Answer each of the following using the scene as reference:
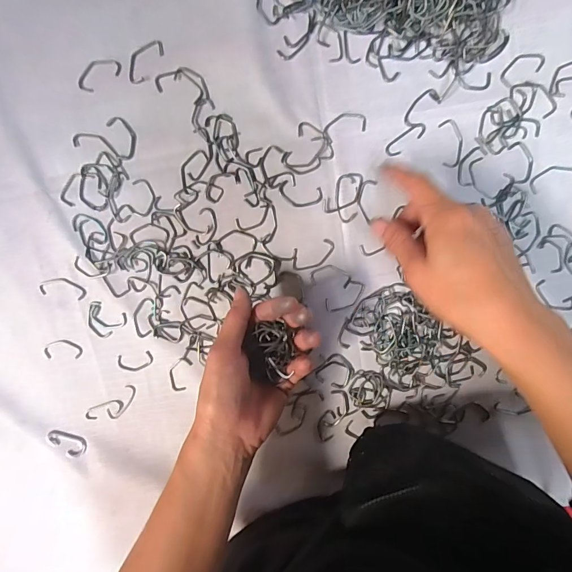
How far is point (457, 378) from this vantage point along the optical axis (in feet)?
1.168

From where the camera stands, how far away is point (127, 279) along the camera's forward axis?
0.344 meters

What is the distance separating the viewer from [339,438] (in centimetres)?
36.7

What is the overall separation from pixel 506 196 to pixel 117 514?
46.6 cm

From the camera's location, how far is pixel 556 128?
321 millimetres

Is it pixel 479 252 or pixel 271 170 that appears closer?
pixel 479 252

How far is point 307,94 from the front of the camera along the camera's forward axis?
319 mm

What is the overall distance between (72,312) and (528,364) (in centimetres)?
36.0

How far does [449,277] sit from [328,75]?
0.203 m

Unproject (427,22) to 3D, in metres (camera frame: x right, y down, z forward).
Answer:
(0.112, -0.208, 0.302)

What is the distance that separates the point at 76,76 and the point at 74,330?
218mm

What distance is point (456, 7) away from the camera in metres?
0.293

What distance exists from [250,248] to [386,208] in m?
0.124

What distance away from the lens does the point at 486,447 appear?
364mm

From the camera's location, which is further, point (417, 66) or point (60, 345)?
point (60, 345)

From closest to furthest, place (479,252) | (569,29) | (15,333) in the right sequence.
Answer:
(479,252) < (569,29) < (15,333)

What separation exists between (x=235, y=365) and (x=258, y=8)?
0.926ft

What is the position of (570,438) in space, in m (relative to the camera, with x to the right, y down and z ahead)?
(0.159, 0.086, 0.214)

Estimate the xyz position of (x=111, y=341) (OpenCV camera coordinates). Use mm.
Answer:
(-162, 52, 354)

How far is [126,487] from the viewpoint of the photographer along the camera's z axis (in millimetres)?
371

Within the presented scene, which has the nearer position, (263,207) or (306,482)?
(263,207)

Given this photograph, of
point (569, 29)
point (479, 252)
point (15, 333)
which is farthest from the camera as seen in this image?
point (15, 333)

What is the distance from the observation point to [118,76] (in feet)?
1.027
